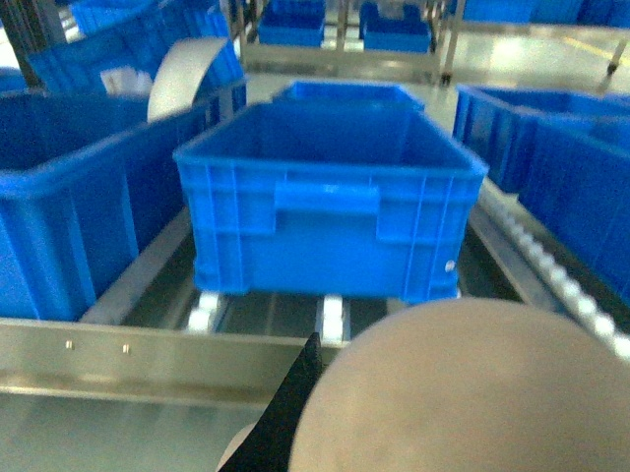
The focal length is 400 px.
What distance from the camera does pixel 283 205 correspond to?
0.39 m

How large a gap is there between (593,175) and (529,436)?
0.63 m

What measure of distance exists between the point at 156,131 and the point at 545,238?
644mm

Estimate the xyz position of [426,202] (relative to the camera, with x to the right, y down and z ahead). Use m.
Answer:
(0.103, -0.041, 0.403)

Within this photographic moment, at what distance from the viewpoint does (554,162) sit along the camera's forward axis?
26.27 inches

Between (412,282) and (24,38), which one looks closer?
(412,282)

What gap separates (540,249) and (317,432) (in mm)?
649

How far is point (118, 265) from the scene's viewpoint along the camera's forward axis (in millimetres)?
489

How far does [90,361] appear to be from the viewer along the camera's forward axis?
41.1cm

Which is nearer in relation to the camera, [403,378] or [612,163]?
[403,378]

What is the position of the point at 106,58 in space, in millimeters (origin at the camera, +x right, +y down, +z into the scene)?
(-449, -381, 824)

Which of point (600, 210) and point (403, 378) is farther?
point (600, 210)

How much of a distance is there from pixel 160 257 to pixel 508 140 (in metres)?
0.67

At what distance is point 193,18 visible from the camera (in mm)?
880

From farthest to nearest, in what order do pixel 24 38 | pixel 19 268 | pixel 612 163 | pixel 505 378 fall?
pixel 24 38, pixel 612 163, pixel 19 268, pixel 505 378

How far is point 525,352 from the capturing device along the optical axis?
0.252ft

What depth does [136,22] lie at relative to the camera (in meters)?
0.80

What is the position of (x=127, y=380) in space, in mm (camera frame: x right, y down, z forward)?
(-207, 146, 419)

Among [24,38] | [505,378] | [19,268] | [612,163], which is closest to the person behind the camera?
[505,378]

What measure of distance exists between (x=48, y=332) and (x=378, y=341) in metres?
0.42

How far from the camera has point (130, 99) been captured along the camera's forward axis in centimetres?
76.7

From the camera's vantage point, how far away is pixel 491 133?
86.1cm

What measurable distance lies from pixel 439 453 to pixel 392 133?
78.4 cm
